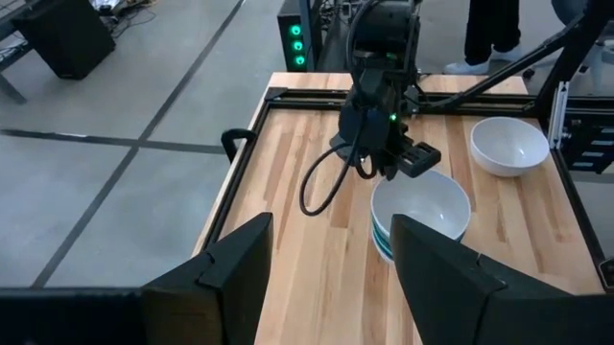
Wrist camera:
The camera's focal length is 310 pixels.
Point (295, 116) is at a depth of 92.3 cm.
Looking through the camera, point (426, 108) is about 85.2 cm away.
Point (380, 57) is at a depth of 39.4 cm.
The z-distance from the camera to point (57, 178) is 214.2 cm.
The vector from point (295, 116) to point (192, 154) has a length of 144.6 cm.
The camera's distance to point (443, 41) comes out to 264.4 cm.
The distance of point (380, 57) from point (425, 85) is about 61.8 cm.
